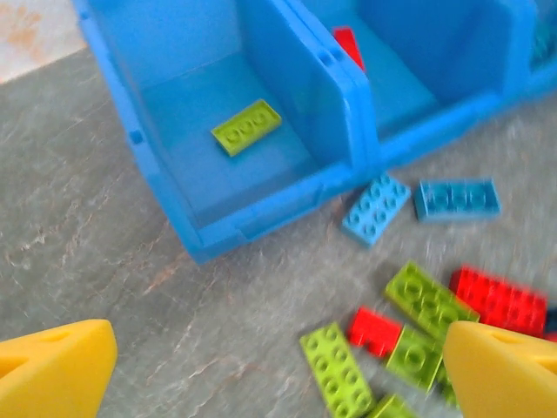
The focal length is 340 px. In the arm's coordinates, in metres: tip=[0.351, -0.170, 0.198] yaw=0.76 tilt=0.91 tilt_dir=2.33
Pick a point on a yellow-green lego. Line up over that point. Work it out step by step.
Yellow-green lego: pixel (247, 127)
Where the gripper would land: (283, 362)
Error right in the picture ≈ -0.031 m
Error up in the picture ≈ 0.214 m
Picture right, in the arm's axes = (cos(yaw), sin(yaw)) = (cos(0.76), sin(0.76)) = (0.725, 0.689)
Picture up, in the arm's axes = (-sin(yaw), cos(yaw)) = (-0.689, 0.725)
Move = error right · picture right + error up · picture up = -0.031 · (0.725, 0.689) + 0.214 · (-0.689, 0.725) = (-0.170, 0.134) m
Target = tip + move = (0.351, -0.170) + (-0.170, 0.134) = (0.181, -0.036) m
Length of the move = √((-0.170)² + 0.134²) = 0.216 m
Lined up already (within 0.02 m)? 0.216 ≥ 0.02, so no
